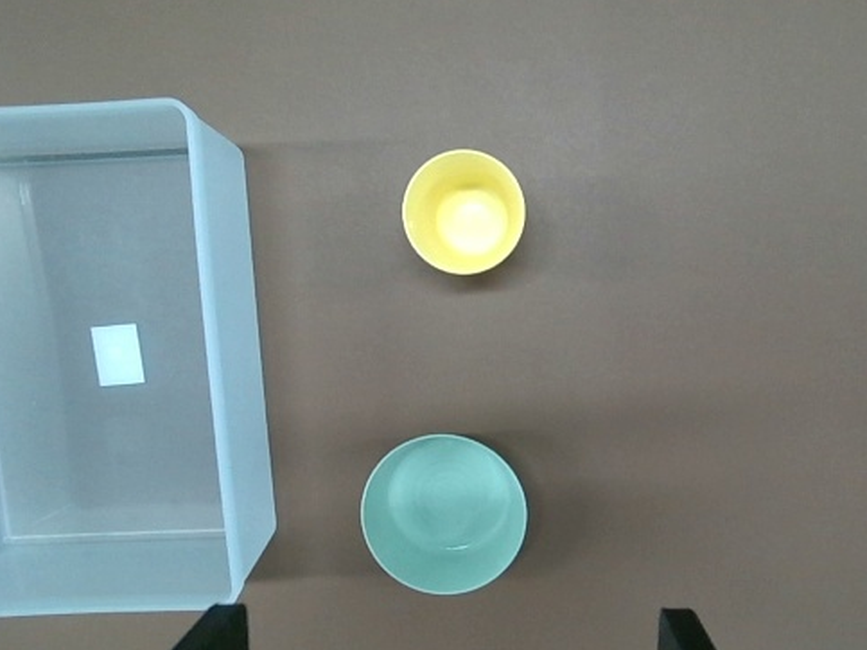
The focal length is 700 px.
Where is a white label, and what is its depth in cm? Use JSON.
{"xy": [113, 340], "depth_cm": 52.8}
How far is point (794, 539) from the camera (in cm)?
54.3
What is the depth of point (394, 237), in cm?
51.6
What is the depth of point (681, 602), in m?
0.552
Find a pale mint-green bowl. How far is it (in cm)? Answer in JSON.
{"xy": [446, 505], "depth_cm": 54.5}
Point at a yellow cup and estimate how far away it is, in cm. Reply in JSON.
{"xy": [465, 212], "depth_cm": 51.1}
